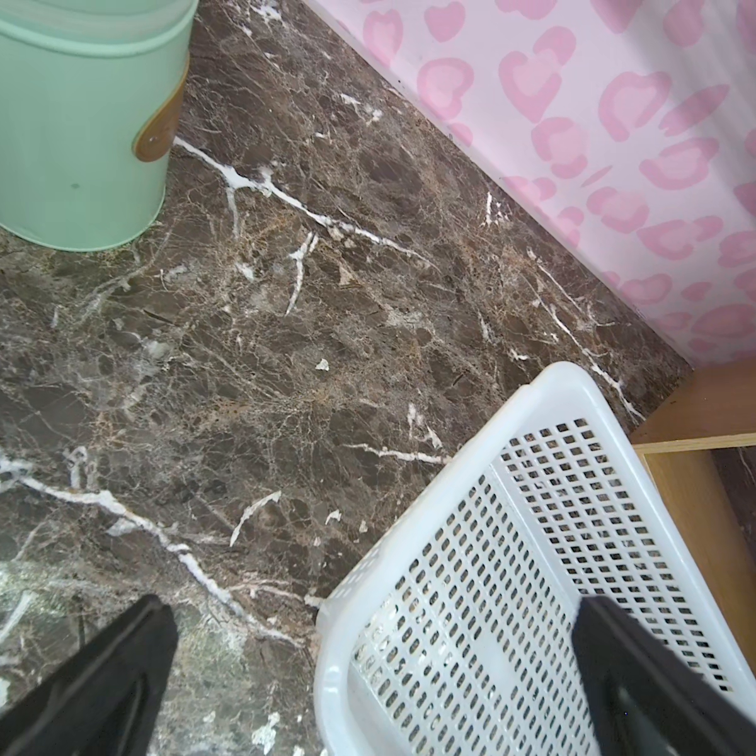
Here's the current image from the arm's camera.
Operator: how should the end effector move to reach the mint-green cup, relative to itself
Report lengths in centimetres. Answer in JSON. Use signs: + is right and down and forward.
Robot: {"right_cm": -11.6, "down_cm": -10.8, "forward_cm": 11.6}
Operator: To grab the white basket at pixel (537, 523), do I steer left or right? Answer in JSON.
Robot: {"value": "right"}
